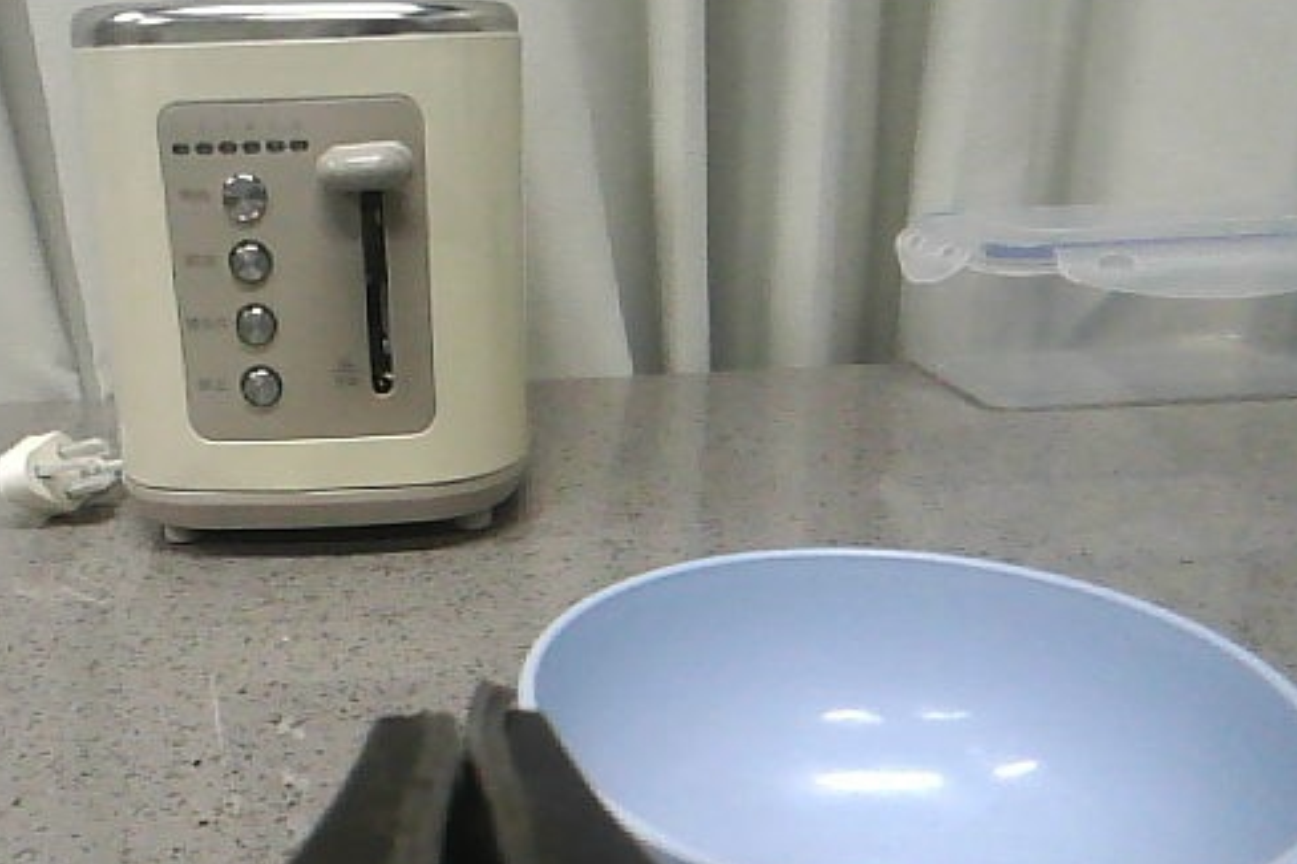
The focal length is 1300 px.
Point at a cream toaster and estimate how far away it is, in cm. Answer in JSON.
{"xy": [309, 264], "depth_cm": 42.1}
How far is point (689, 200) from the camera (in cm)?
68.4
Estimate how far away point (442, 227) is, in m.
0.422
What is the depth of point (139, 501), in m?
0.463
